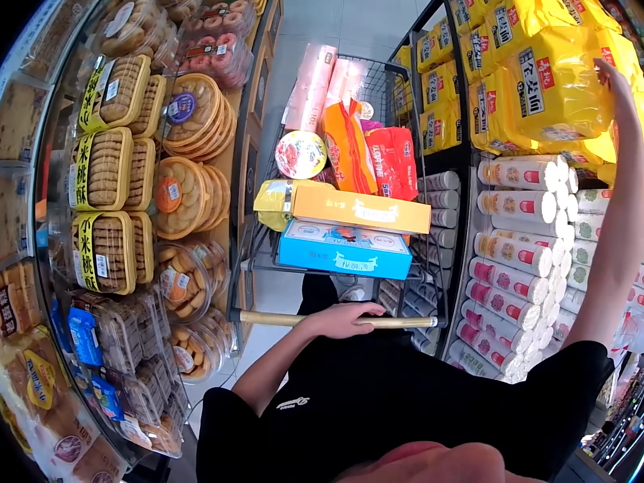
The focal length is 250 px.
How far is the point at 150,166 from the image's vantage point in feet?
1.39

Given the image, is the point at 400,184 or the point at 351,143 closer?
the point at 351,143

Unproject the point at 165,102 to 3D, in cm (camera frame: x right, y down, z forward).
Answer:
(-38.6, -33.5, 43.9)

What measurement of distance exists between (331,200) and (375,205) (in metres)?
0.09

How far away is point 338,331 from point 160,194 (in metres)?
0.59

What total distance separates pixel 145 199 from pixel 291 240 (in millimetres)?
342

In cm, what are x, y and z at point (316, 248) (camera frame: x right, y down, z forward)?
(-1.1, 1.4, 50.0)

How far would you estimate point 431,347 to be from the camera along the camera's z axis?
779 mm

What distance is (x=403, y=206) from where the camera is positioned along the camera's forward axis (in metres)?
0.47

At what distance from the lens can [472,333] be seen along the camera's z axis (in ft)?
1.86

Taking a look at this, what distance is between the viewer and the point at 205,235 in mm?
844

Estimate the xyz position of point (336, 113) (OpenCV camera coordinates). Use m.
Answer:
(0.030, -0.289, 0.504)

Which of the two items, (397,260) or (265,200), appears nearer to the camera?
(397,260)

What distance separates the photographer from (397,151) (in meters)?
0.54

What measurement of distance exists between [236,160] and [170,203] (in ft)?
1.11

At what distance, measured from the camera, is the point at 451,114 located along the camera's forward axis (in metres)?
0.72

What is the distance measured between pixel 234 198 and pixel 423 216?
685 millimetres

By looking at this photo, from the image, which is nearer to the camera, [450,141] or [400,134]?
[400,134]

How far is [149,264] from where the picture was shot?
0.45 meters

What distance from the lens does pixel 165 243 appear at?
0.61 m

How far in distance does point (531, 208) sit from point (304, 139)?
574 mm
